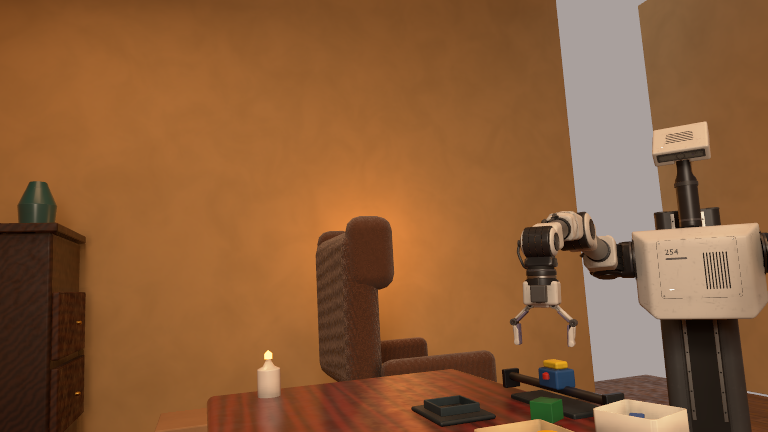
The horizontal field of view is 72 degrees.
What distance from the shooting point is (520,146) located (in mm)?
4741

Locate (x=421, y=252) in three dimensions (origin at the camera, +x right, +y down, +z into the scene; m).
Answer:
(0.303, 0.295, 4.296)

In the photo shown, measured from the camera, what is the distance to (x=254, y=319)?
150.04 inches

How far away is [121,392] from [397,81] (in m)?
3.075

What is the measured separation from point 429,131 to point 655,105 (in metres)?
2.604

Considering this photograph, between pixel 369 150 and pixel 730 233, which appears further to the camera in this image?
pixel 369 150

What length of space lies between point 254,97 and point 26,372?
2305mm

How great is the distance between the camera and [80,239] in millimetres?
3382

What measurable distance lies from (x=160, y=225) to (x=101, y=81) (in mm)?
1084

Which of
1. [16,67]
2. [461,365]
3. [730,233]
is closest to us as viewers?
[730,233]

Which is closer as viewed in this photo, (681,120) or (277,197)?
(277,197)

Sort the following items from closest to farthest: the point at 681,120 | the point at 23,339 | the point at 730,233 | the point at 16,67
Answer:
the point at 730,233 < the point at 23,339 < the point at 16,67 < the point at 681,120

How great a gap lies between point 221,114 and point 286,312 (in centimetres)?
153.7

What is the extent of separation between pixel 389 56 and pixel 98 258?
2688 mm

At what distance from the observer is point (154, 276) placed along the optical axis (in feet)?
11.942

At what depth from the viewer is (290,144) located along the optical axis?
160.30 inches

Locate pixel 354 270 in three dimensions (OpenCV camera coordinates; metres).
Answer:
(-0.142, 0.262, 2.556)

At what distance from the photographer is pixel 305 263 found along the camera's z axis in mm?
3983

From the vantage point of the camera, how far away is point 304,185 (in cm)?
406.3

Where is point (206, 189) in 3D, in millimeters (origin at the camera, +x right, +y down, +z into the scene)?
(-1278, -191, 3828)

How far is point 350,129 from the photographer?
4.245 metres

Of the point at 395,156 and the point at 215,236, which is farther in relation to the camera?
the point at 395,156

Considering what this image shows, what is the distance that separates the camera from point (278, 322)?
12.670 feet
